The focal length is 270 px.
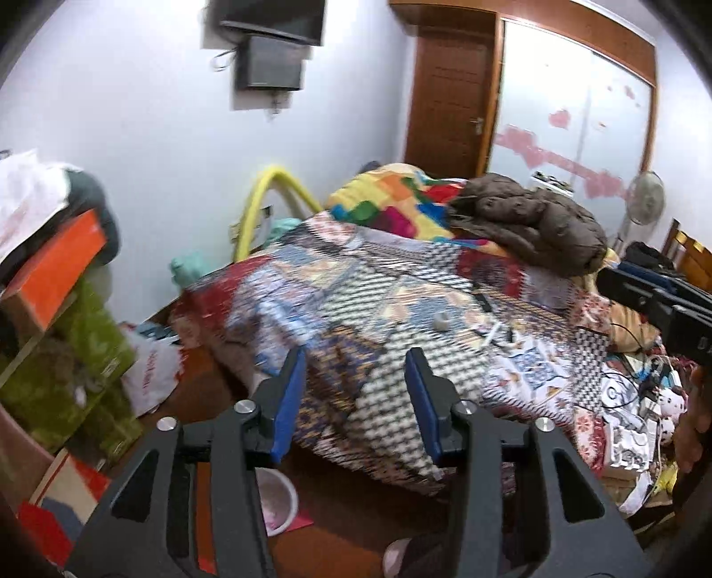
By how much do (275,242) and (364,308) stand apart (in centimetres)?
37.4

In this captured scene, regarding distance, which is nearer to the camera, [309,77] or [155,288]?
[155,288]

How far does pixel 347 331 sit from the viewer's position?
1.661 ft

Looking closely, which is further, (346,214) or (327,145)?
(327,145)

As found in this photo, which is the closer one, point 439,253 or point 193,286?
point 193,286

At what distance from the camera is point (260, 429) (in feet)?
0.250

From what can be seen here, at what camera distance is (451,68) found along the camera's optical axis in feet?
6.759

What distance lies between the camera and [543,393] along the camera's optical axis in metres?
0.388

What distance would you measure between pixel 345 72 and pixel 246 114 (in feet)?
3.178

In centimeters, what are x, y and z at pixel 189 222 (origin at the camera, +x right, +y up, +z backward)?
(-75.0, 28.6, -103.1)

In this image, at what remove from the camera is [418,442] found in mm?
402

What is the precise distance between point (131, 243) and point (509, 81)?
2701 millimetres

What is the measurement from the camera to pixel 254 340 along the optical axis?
0.478 m

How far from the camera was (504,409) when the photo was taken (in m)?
0.378

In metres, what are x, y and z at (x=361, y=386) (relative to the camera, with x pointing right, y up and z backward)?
(0.007, -0.167, -0.438)

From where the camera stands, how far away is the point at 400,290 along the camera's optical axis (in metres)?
0.620

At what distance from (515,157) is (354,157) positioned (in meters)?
1.372

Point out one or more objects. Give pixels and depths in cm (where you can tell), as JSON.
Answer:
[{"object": "orange box", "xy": [54, 276]}, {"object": "colourful blanket", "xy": [392, 200], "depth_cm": 92.7}, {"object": "patchwork bed", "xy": [401, 311], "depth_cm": 55.8}, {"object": "brown jacket", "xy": [530, 227], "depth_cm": 65.3}, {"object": "white trash bucket", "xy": [278, 500], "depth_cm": 54.6}, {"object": "door", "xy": [450, 98], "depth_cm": 227.1}]
